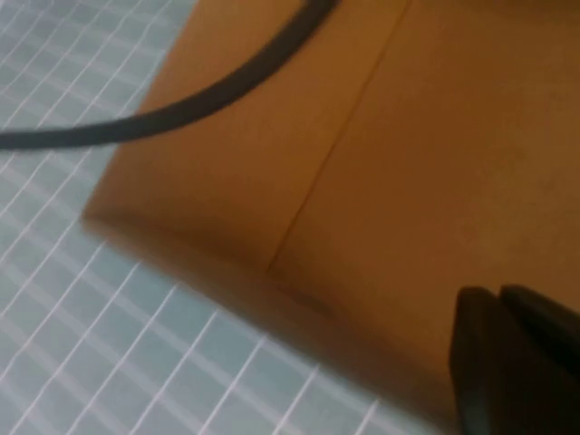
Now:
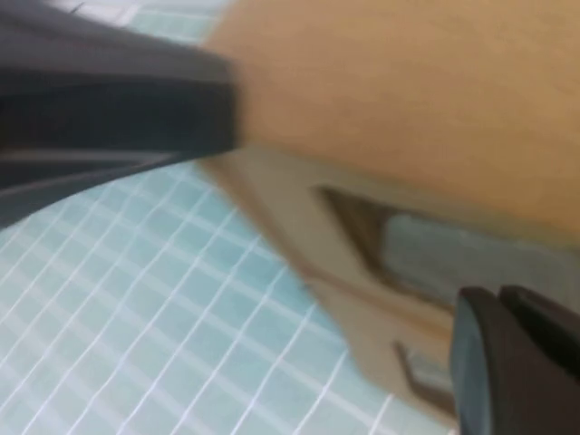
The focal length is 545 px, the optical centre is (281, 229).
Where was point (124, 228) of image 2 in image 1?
[149, 52]
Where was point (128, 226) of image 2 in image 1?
[152, 49]
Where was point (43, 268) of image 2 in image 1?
[64, 92]
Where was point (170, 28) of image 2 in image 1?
out of view
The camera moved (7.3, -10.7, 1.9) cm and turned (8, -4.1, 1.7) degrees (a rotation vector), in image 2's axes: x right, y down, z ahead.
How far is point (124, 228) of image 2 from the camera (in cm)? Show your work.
Match in image 1: (149, 52)
Lens distortion: small
Corrected for the turn = (149, 52) rotated by (-8, 4.1, -1.7) degrees = (190, 138)
Disparity in y = 138 - 228 = -90 px
Pixels from centre = 138 - 229 = -91 px
Depth = (focal length * move down - pixels from centre * move ahead) / disparity = (545 * (-10.7) - (-91) * 1.9) / (-90) = (-5831.5 - (-172.9)) / (-90) = -5658.6 / (-90) = 62.9 cm
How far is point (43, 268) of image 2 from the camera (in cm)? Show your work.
Match in image 1: (64, 92)
Lens distortion: small
Corrected for the turn = (64, 92) rotated by (-8, 4.1, -1.7) degrees = (110, 179)
Disparity in y = 179 - 268 = -89 px
Pixels from centre = 179 - 229 = -50 px
Depth = (focal length * move down - pixels from centre * move ahead) / disparity = (545 * (-10.7) - (-50) * 1.9) / (-89) = (-5831.5 - (-95)) / (-89) = -5736.5 / (-89) = 64.5 cm
